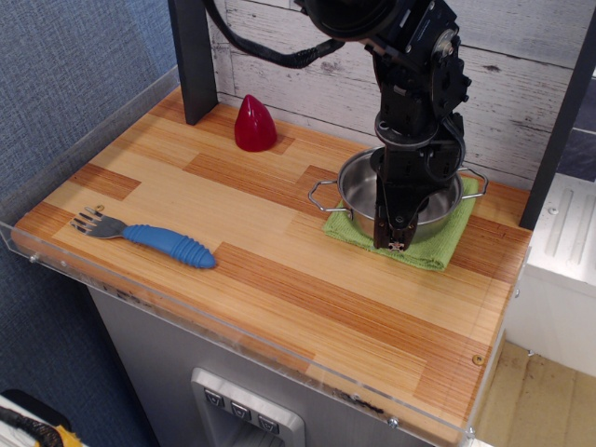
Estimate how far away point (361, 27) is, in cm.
24.5
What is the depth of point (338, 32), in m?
0.256
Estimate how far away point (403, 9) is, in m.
0.269
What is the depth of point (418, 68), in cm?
30.0
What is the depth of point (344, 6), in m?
0.228
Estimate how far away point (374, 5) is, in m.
0.236
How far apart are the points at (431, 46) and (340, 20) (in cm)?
7.2
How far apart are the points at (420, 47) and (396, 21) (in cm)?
2.4
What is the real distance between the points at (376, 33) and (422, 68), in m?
0.065
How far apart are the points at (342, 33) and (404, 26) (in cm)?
4.4
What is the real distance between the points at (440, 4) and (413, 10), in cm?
1.4
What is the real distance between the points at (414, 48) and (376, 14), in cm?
5.3
